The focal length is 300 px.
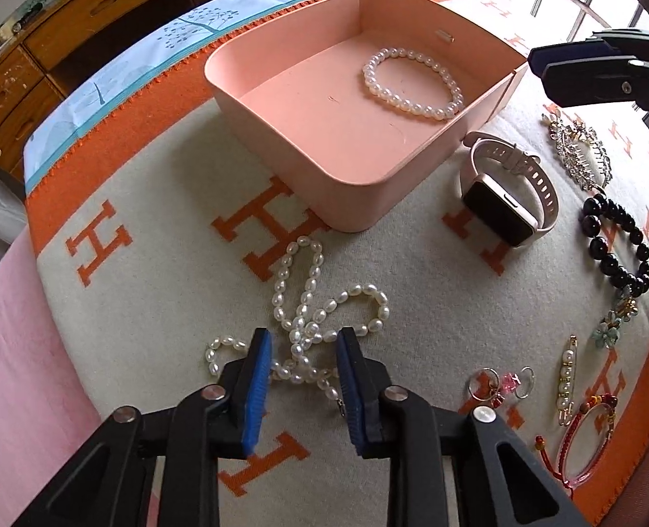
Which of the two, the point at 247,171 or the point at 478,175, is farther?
the point at 247,171

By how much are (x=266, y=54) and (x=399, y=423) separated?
0.205 meters

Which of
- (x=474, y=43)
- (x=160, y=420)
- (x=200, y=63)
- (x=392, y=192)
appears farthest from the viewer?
(x=200, y=63)

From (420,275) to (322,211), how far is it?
5.6 cm

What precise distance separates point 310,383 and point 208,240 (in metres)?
0.087

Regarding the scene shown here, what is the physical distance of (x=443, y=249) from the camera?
142mm

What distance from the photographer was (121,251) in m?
0.143

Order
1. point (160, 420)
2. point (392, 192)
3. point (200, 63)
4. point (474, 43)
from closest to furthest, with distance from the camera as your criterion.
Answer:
point (160, 420) < point (392, 192) < point (474, 43) < point (200, 63)

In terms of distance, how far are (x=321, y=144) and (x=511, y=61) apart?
15.2 cm

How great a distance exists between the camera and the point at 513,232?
0.133 metres

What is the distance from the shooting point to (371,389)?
0.272 feet

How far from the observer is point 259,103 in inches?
6.55

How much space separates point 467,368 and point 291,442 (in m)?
0.090

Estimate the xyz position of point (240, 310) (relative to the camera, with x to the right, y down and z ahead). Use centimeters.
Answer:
(-3.9, 2.2, 13.5)

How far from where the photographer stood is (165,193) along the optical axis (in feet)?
0.502

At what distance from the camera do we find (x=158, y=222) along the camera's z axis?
0.148 meters

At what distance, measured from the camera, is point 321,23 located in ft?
0.522

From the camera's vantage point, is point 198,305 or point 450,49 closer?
point 198,305

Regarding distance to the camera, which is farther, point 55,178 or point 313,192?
point 55,178

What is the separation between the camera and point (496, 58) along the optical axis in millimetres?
145

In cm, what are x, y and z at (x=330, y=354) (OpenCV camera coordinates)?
(0.3, 4.1, 12.9)

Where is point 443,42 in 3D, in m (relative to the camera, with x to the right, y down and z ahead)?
(0.095, -0.167, 0.166)

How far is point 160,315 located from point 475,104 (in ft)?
0.619
